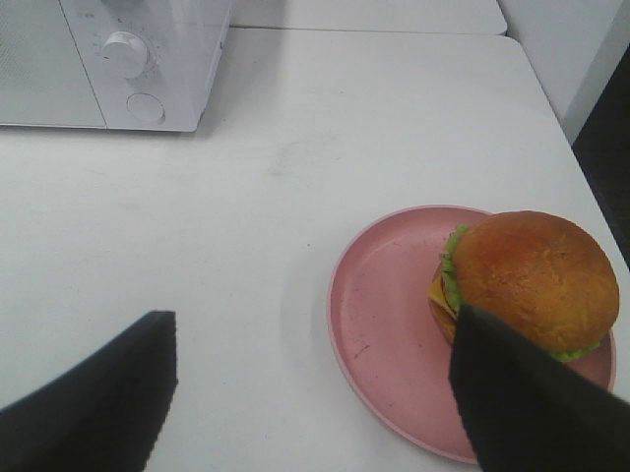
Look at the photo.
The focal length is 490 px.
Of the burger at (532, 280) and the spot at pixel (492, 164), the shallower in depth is the burger at (532, 280).
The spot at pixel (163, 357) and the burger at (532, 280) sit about 0.26m from each other.
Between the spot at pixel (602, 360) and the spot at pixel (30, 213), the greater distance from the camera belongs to the spot at pixel (30, 213).
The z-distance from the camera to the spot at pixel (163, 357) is 0.11m.
